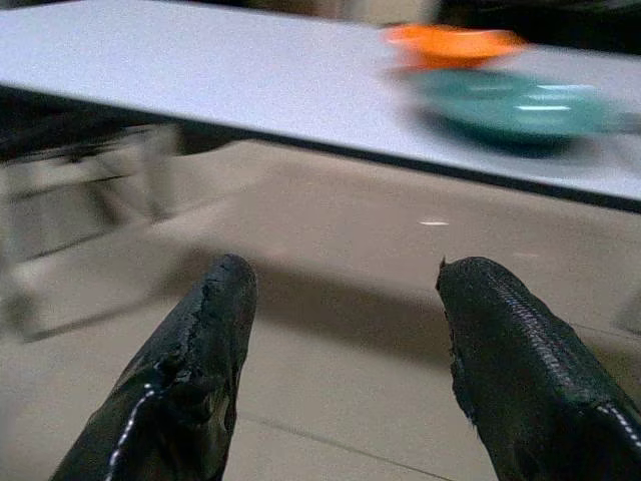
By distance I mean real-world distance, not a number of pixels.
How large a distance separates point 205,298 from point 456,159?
1.097ft

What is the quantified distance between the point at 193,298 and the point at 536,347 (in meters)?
0.059

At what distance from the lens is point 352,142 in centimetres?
38.6

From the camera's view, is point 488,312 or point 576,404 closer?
point 576,404

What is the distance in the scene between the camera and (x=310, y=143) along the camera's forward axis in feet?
1.285

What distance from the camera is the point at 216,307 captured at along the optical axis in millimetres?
75

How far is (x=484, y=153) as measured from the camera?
382 mm

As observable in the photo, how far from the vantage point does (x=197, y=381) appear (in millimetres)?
62

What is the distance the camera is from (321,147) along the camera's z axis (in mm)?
392

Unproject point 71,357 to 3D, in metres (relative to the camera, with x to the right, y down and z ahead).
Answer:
(-0.545, 0.264, 0.885)

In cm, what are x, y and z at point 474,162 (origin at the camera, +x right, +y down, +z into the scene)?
(13.7, -6.6, 36.3)

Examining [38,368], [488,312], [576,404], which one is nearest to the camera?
[576,404]

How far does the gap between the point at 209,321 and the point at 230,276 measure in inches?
0.63

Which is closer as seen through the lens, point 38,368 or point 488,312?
point 488,312

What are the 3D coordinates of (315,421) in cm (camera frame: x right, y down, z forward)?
(-1.1, 37.4, 82.2)

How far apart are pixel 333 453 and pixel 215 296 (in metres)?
0.822

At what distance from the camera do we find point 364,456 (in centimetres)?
78.9

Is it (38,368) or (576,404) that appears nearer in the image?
(576,404)

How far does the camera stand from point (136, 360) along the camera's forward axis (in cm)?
6.1

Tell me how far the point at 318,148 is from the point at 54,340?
861 millimetres

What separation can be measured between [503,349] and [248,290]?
5.2cm

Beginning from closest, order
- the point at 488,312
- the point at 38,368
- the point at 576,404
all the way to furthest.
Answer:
1. the point at 576,404
2. the point at 488,312
3. the point at 38,368

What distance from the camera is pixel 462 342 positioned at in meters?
0.084
